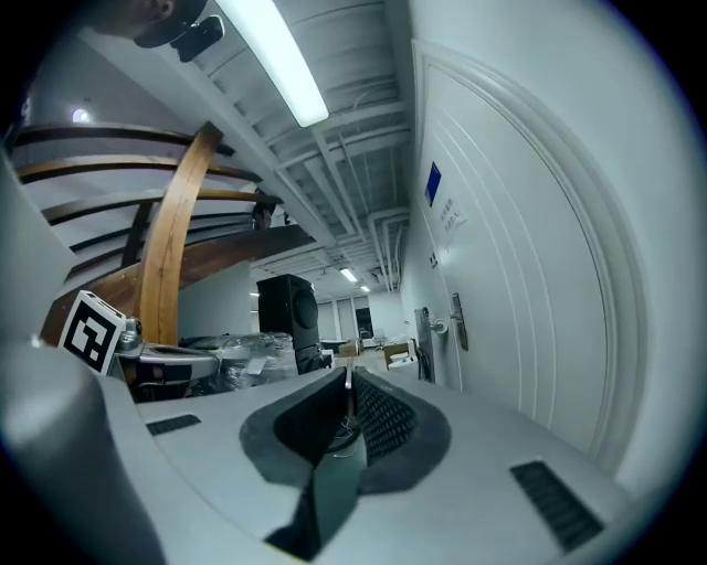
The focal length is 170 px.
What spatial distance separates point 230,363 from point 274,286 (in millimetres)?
1135

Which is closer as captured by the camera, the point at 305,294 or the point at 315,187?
the point at 315,187

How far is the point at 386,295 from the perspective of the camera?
16.472 ft

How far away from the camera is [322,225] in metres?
2.03

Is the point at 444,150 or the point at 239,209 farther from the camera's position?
the point at 239,209

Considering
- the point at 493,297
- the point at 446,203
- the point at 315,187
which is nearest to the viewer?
the point at 493,297

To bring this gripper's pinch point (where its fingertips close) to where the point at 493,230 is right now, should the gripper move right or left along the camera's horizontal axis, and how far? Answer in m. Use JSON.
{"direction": "right", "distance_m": 0.477}

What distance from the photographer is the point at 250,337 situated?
899 millimetres

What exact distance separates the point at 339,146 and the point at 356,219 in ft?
3.01

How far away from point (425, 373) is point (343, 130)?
6.491 feet

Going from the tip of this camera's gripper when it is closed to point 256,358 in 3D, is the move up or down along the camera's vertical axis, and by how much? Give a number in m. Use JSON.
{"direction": "down", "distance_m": 0.354}

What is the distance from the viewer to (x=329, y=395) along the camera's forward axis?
0.09 m

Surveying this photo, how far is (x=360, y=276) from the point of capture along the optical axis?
423.1 cm

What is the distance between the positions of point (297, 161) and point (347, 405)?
149.4 centimetres

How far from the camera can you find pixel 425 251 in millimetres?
1496

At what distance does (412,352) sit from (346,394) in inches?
152.96

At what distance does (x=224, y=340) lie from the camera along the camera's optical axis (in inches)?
31.04

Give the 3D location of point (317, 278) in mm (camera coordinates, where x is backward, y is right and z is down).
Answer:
(-4175, -898, -196)

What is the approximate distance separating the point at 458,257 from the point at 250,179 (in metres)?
1.54

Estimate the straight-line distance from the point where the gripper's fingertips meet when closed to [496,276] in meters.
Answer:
0.64

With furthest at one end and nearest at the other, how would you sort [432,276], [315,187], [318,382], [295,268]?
[295,268], [315,187], [432,276], [318,382]

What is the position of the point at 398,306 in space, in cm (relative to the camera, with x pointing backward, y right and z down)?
(-487.7, 135.4, 59.7)

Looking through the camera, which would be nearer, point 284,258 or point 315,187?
point 315,187

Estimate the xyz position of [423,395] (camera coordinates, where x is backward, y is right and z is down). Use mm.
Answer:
(-67, 33, 52)

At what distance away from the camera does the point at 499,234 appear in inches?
16.45

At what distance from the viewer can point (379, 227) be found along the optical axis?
7.063 feet

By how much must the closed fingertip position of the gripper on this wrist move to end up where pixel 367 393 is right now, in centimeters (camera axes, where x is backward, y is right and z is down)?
(1.9, 1.5, 1.0)
